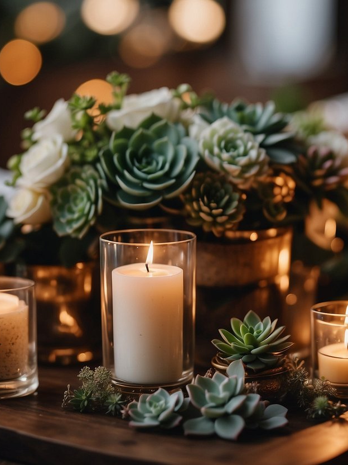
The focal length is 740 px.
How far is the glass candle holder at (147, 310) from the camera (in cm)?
89.7
